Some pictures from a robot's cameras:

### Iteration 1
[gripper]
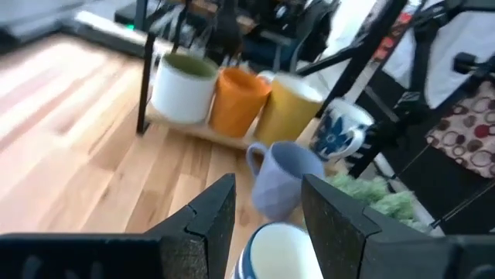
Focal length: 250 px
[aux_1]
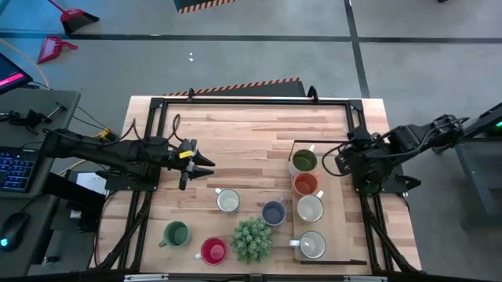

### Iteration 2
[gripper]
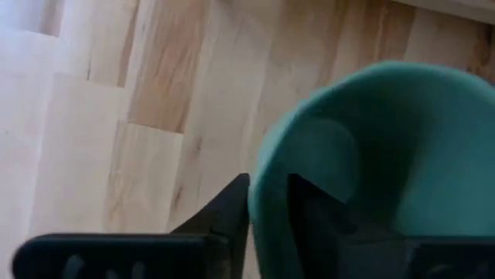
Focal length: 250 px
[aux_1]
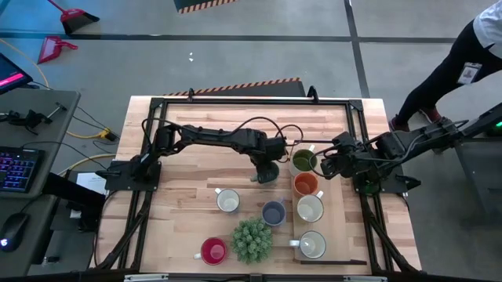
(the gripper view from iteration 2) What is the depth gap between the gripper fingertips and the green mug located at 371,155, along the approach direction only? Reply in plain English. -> Approximately 37 mm.
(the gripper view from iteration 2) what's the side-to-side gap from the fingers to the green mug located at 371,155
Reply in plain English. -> Approximately 61 mm right.
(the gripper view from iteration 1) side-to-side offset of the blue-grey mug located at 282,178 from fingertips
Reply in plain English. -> Probably 35 mm right.
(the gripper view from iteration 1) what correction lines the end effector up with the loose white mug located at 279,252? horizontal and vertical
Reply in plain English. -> Move 18 mm right and 124 mm down.
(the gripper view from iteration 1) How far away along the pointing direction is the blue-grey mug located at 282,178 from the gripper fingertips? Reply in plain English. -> The blue-grey mug located at 282,178 is 210 mm ahead.
